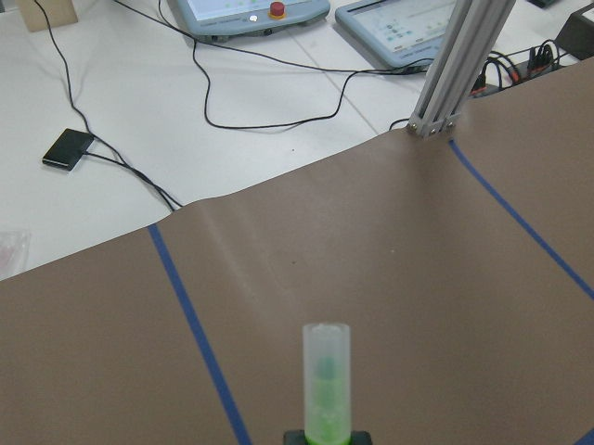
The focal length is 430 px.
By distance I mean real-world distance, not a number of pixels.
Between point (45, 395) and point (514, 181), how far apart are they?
581 millimetres

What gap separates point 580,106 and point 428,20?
0.374 m

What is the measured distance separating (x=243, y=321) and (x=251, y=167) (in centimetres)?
31.5

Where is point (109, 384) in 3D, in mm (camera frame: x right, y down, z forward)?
(-169, 145, 389)

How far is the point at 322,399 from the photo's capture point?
138mm

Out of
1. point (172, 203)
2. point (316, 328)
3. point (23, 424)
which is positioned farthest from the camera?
point (172, 203)

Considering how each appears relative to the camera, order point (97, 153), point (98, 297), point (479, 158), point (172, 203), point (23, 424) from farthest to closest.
point (97, 153) → point (172, 203) → point (479, 158) → point (98, 297) → point (23, 424)

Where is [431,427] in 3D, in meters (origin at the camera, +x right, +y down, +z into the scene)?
(0.121, 0.185, 0.390)

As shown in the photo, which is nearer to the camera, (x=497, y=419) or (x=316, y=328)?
(x=316, y=328)

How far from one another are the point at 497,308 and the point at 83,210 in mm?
551

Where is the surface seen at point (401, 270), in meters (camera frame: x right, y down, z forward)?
(0.116, 0.051, 0.479)

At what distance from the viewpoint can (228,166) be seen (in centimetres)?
68.2

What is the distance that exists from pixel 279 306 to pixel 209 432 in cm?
13.3

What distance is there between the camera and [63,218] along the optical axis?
0.602 metres

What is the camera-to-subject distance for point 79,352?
40.2cm

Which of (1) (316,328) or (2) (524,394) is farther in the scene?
(2) (524,394)

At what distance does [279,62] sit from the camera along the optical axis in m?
0.835

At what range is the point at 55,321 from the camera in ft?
1.367

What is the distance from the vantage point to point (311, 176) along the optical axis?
54.2cm

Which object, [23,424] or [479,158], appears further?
[479,158]

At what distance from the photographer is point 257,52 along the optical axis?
2.774ft

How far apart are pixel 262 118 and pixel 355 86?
19.6cm

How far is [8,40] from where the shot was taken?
0.809 metres
